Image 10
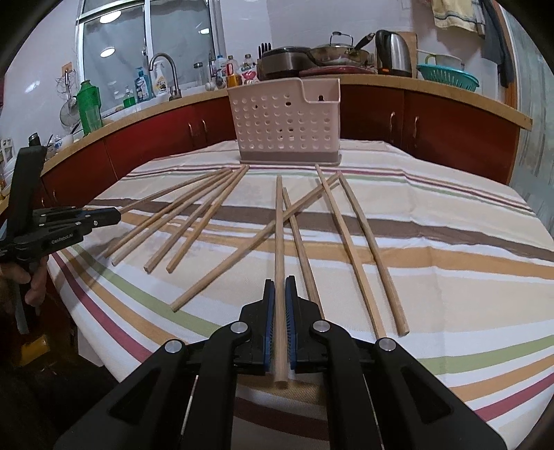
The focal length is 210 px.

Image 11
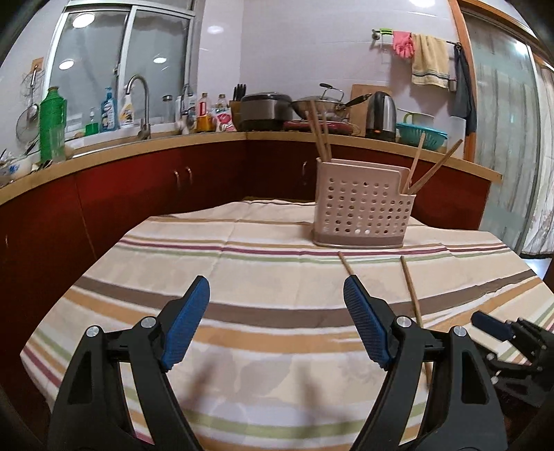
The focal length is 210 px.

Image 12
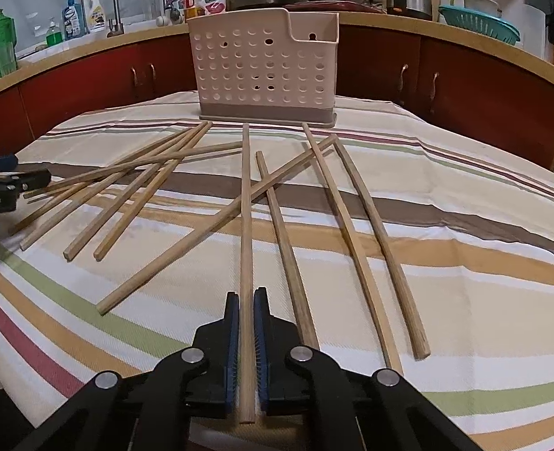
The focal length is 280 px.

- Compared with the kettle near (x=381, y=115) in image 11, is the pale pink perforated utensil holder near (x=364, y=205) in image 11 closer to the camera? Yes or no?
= yes
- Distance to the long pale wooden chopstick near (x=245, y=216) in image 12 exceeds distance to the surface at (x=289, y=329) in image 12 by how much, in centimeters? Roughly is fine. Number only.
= 8
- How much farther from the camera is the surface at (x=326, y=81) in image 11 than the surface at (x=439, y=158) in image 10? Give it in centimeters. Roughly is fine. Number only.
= 70
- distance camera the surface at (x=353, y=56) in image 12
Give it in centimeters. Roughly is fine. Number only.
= 62
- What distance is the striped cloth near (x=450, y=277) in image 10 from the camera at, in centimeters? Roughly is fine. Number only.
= 13
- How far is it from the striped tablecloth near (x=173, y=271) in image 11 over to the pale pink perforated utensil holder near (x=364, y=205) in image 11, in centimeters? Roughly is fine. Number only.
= 32
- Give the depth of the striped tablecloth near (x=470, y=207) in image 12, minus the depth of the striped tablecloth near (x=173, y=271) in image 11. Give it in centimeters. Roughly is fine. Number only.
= -10
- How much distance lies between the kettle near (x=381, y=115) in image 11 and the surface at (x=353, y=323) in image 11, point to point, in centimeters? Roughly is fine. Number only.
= 86
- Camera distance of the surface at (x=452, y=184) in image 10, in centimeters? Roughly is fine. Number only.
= 25
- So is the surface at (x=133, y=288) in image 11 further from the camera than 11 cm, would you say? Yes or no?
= yes
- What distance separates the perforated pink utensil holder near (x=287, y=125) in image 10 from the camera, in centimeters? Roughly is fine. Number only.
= 30
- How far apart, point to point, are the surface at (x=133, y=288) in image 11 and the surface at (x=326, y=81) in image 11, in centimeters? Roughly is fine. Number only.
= 150
